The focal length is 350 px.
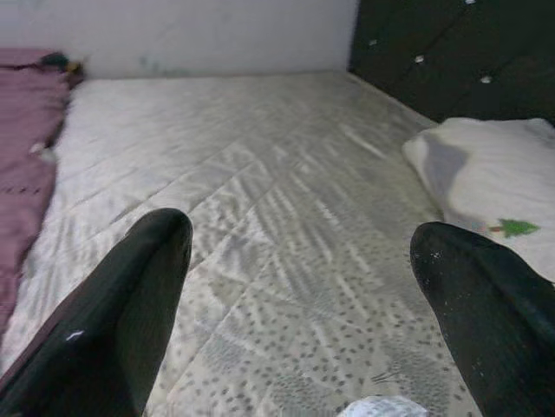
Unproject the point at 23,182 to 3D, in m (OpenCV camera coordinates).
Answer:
(-0.487, -0.049, 0.663)

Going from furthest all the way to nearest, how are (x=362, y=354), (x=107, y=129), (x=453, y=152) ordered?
(x=107, y=129) → (x=453, y=152) → (x=362, y=354)

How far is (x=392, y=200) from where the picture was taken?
763mm

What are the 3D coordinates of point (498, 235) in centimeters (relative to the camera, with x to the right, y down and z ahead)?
(32.5, 4.2, 51.6)

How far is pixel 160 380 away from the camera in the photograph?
1.346ft

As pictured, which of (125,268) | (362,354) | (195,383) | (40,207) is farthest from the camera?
(40,207)

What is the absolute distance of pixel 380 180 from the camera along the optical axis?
0.828 meters

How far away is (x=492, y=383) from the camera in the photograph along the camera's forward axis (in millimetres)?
69

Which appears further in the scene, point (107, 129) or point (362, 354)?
point (107, 129)

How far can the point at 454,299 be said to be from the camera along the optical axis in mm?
81

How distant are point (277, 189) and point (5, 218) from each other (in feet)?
1.603

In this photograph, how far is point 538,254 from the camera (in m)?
0.471

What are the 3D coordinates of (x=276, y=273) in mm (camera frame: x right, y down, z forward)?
(-5, 105, 561)

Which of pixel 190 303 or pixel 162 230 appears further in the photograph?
pixel 190 303

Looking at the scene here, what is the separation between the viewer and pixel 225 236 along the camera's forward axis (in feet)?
2.033

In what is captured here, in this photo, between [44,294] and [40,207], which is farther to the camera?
[40,207]

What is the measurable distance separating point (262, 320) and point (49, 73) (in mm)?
1039

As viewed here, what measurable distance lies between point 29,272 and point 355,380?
1.613 ft

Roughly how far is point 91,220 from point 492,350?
675mm

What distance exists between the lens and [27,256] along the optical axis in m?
0.545

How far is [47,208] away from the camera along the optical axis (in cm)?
64.0

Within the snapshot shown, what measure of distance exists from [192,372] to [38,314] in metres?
0.230

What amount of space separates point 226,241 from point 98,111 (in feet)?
2.161
